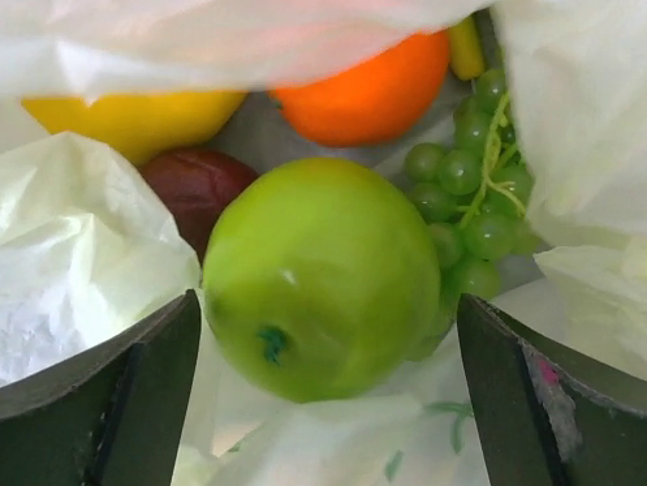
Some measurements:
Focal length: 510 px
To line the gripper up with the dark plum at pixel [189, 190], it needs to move 5 cm to the left.
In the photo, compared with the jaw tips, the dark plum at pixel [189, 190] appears higher.
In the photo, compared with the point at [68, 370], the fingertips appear higher.
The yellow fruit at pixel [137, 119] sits 18 cm from the camera.
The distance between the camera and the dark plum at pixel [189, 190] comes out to 19 cm.
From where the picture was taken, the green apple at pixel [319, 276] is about 14 cm away.
